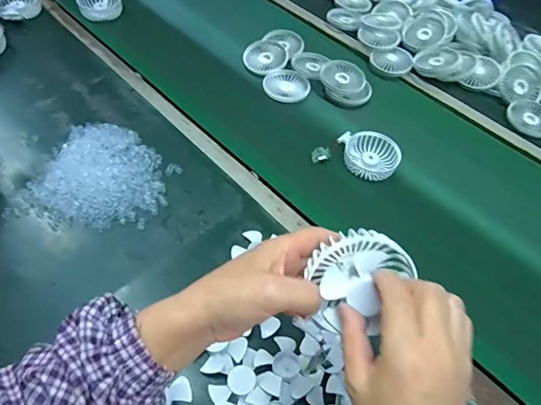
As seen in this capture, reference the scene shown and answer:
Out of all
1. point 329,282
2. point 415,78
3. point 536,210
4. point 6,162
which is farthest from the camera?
point 415,78

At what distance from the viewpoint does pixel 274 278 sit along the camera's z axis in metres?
0.305

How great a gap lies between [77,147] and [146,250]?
0.719 feet

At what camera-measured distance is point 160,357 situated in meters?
0.322

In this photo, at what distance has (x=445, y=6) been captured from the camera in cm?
104.4

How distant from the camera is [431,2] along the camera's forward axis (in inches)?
42.31

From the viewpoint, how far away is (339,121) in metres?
0.878

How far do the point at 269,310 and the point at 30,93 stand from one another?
0.714 metres

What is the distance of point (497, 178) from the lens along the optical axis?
2.677 ft

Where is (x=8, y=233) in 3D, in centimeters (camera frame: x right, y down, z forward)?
(-37.1, 4.4, 60.0)

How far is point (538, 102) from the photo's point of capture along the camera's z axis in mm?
855

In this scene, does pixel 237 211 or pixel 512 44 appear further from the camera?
pixel 512 44

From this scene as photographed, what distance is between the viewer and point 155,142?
0.720 metres

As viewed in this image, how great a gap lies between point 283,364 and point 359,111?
0.552m

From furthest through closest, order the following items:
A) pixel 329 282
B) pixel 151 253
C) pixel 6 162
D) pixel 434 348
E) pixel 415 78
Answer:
pixel 415 78
pixel 6 162
pixel 151 253
pixel 329 282
pixel 434 348

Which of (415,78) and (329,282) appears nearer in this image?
(329,282)

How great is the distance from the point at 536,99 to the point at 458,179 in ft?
0.822

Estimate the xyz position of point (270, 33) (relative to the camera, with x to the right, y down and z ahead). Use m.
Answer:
(-0.001, -0.384, 0.958)

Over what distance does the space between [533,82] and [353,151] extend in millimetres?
465

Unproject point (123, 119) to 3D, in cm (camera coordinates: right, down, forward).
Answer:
(-26.1, -14.7, 75.1)

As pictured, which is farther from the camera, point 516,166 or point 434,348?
point 516,166

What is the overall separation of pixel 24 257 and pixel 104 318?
0.331 metres

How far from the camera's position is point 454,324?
297 millimetres
